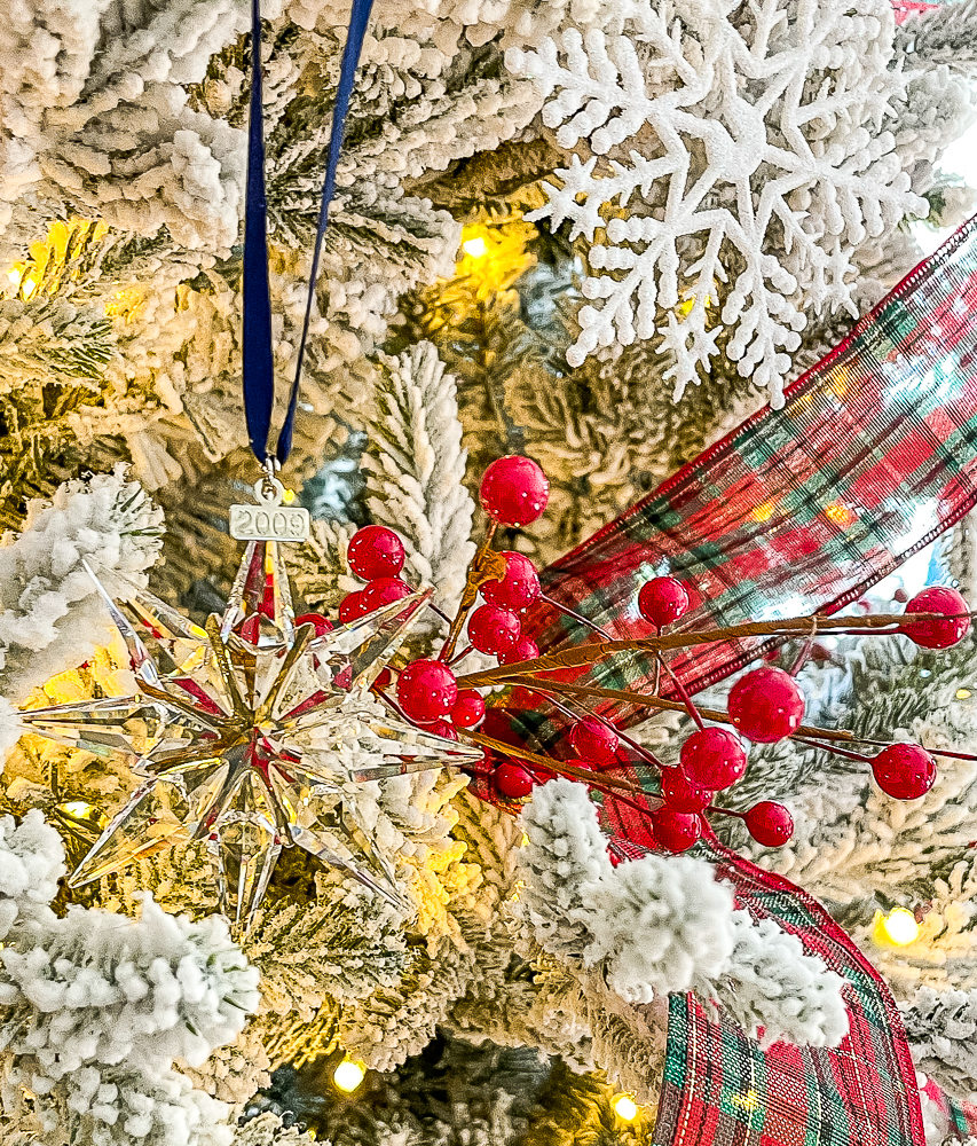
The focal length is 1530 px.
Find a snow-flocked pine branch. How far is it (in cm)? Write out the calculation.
Location: (664, 926)
Edge pixels: (522, 848), (845, 1031)
Span in the image = sqrt((845 - 522)^2 + (1031 - 848)^2) = 371 px
Physical span: about 6.3 cm
Distance = focal length * physical span / span in the image = 1530 * 6.3 / 371 = 26.0 cm
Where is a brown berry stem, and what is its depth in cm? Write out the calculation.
Location: (554, 764)
Edge pixels: (465, 735), (644, 794)
Span in the image = sqrt((644 - 465)^2 + (794 - 735)^2) = 188 px
Physical span: about 3.2 cm
Distance = focal length * physical span / span in the image = 1530 * 3.2 / 188 = 26.0 cm
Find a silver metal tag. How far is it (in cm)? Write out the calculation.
Location: (269, 516)
Edge pixels: (230, 513), (308, 518)
Span in the image = sqrt((308 - 230)^2 + (518 - 513)^2) = 78 px
Physical span: about 1.2 cm
Distance = focal length * physical span / span in the image = 1530 * 1.2 / 78 = 23.5 cm
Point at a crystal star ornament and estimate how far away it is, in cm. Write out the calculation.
Location: (250, 734)
Edge pixels: (33, 730), (480, 751)
Span in the image = sqrt((480 - 33)^2 + (751 - 730)^2) = 447 px
Physical span: about 7.1 cm
Distance = focal length * physical span / span in the image = 1530 * 7.1 / 447 = 24.3 cm
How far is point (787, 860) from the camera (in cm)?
31.8
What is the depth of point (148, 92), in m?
0.253
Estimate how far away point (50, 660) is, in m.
0.269
